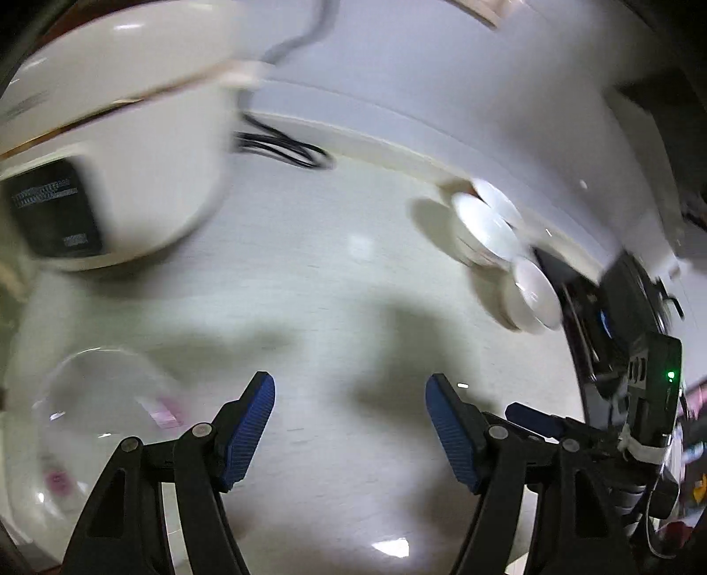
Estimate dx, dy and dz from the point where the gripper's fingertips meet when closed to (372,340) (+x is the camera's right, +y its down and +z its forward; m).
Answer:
(0.018, -0.003, 0.091)

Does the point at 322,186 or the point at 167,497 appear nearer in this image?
the point at 167,497

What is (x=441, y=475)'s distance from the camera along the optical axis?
18.1 cm

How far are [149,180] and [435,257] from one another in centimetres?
28.8

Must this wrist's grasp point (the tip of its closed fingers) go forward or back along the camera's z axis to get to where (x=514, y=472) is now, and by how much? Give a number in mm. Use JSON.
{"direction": "back", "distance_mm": 79}

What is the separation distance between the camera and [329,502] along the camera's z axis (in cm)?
14.8

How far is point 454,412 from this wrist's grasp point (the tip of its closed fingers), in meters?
0.061

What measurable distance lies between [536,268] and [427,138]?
0.783 ft

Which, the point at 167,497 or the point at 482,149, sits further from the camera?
the point at 482,149

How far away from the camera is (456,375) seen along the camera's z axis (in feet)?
0.768

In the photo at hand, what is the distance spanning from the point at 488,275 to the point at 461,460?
313 millimetres

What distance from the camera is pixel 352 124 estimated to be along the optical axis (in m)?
0.317

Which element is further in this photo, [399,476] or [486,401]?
[486,401]

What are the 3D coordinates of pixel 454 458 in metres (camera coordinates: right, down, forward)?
(0.034, 0.051, 0.074)

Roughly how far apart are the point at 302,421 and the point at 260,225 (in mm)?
176

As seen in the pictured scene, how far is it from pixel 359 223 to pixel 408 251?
0.062 m

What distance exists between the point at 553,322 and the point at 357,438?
26.2 cm

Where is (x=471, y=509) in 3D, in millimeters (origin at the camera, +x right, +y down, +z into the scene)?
(105, 182, 170)

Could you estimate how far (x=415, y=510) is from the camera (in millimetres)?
160

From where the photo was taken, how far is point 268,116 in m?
0.289

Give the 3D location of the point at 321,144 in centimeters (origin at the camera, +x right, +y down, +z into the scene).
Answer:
(-4.2, -22.0, 33.5)

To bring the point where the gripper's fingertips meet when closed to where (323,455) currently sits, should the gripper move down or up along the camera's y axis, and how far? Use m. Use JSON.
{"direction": "down", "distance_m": 0.069}

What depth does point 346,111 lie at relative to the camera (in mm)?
299

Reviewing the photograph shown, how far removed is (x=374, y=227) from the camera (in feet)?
0.958

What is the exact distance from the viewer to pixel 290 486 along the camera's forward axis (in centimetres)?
14.6

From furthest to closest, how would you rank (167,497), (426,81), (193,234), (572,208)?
(572,208) > (426,81) > (193,234) > (167,497)

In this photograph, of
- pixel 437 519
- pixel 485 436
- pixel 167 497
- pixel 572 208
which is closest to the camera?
pixel 485 436
